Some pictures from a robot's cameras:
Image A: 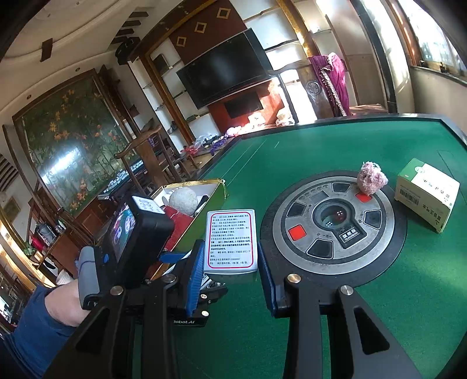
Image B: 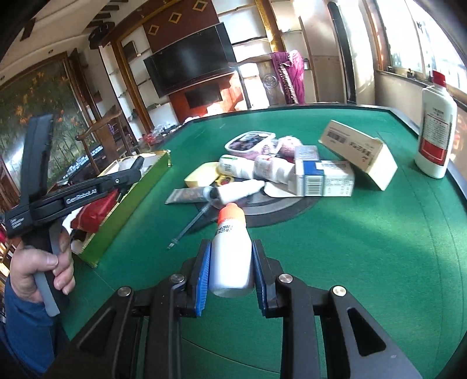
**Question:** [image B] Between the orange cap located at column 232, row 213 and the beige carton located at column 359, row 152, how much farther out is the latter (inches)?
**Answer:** 1.5

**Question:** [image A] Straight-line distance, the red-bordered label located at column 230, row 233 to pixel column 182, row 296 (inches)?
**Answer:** 2.4

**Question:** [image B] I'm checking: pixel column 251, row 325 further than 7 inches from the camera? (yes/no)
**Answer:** No.

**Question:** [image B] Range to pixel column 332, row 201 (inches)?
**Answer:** 8.1

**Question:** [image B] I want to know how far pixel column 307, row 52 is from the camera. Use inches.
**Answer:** 51.6

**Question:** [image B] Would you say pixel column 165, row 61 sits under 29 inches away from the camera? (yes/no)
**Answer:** No.

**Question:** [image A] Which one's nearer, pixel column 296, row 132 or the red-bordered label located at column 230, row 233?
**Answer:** red-bordered label located at column 230, row 233

